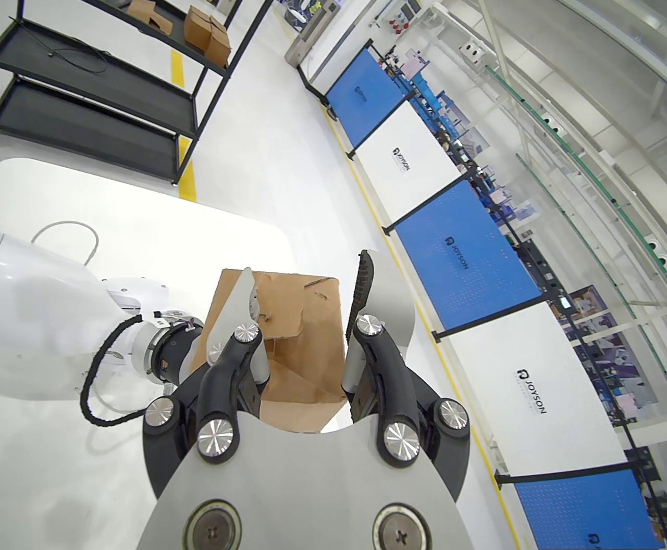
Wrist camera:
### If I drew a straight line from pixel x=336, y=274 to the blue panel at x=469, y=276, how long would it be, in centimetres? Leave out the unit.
148.8

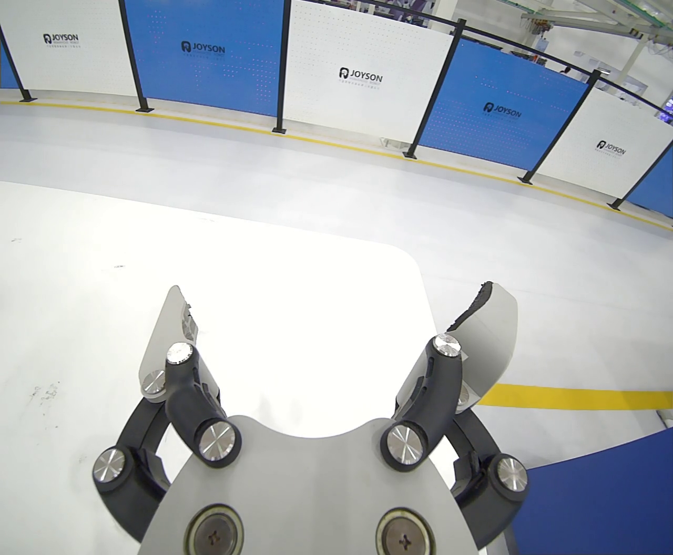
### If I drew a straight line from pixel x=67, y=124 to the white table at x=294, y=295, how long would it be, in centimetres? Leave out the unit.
290.8

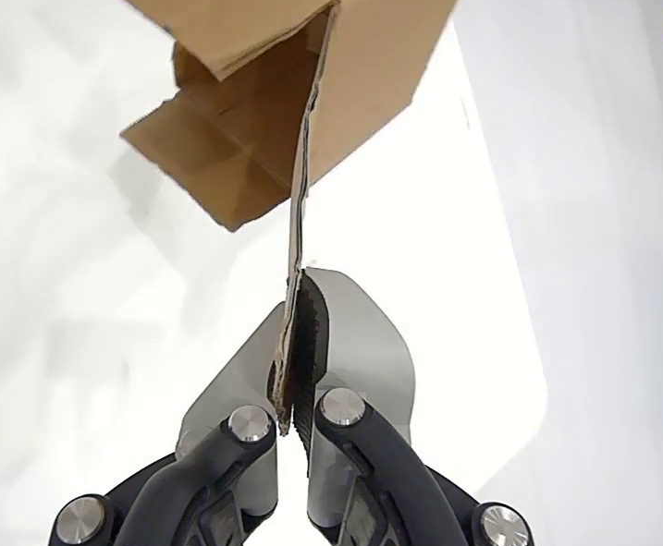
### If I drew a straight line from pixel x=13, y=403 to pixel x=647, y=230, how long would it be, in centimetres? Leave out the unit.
226.0

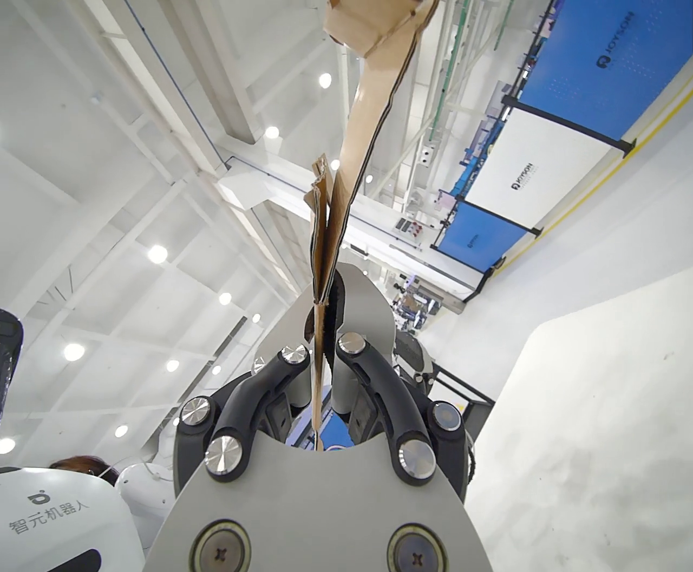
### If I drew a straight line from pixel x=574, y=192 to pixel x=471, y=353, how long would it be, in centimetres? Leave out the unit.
202.0

